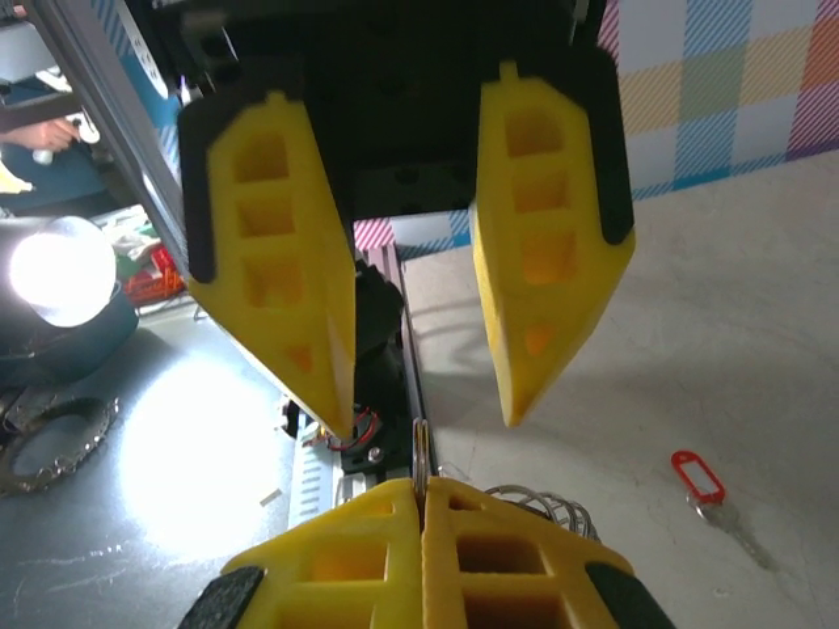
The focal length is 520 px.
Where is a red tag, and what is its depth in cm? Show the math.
Position in the image: (703, 484)
Edges: (678, 452), (718, 502)
Size in pixels = sqrt((718 - 678)^2 + (502 - 452)^2) = 64 px
Physical size: about 4.5 cm
Distance = focal length * physical size / size in pixels = 520 * 4.5 / 64 = 36.6 cm
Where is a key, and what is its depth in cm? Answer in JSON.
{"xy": [721, 516], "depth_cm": 36.2}
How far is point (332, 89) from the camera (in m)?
0.118
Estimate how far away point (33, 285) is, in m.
0.567
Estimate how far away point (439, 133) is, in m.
0.131
